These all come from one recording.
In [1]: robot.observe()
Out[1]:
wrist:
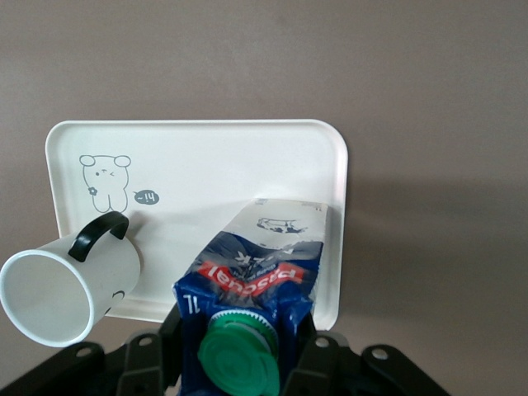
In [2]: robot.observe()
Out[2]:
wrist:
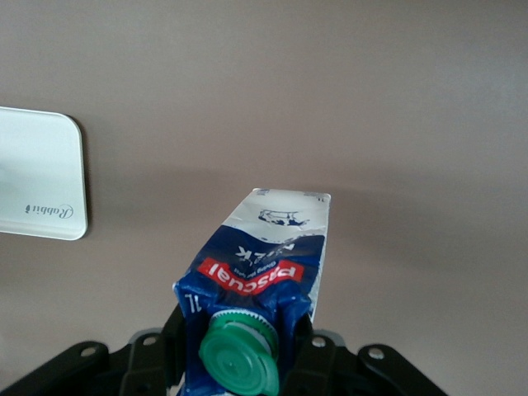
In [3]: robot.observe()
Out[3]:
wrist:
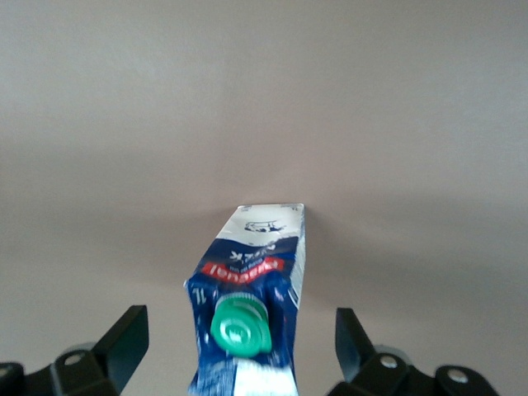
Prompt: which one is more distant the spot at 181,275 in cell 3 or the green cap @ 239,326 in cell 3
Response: the spot at 181,275 in cell 3

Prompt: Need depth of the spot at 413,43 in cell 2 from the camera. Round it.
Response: 45 cm

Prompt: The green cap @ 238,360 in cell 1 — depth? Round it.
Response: 12 cm

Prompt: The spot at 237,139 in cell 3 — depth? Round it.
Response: 35 cm

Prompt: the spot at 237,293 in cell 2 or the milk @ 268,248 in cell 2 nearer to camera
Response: the spot at 237,293 in cell 2

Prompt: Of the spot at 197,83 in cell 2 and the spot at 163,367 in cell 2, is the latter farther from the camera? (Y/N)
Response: N

